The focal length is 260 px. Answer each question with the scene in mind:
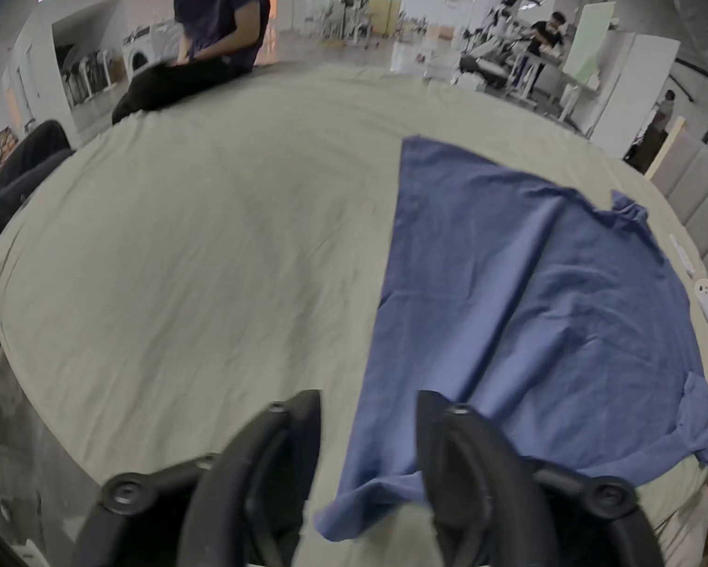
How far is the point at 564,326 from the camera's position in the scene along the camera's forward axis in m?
0.191

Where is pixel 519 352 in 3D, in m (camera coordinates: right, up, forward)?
(0.130, -0.055, 0.178)

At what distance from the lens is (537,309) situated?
20.4 cm

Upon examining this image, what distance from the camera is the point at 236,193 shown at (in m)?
0.268

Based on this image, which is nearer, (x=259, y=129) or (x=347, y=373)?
(x=347, y=373)

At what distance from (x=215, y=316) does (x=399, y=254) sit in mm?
162

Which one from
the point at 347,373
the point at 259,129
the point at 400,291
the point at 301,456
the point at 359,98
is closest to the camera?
the point at 301,456

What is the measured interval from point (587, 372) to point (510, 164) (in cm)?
35.2

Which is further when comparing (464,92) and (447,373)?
(464,92)

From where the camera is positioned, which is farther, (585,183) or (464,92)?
(464,92)

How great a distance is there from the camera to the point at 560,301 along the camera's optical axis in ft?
0.693

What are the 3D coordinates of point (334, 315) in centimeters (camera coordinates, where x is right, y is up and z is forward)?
(-1.4, -2.3, 19.4)

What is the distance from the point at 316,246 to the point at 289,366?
0.108 metres

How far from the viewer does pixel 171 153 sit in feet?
1.065

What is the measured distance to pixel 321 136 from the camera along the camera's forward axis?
35.2 cm

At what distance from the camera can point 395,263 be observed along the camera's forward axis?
225 mm

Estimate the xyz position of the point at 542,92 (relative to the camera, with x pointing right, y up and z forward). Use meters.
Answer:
(3.420, 3.541, 3.177)

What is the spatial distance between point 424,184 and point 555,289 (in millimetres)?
189

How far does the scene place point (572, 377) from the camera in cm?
16.8

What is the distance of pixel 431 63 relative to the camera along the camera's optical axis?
3.150m

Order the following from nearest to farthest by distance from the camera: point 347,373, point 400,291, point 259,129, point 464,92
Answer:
point 347,373 → point 400,291 → point 259,129 → point 464,92

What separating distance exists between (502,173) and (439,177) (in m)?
0.118

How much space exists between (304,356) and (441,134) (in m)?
0.424
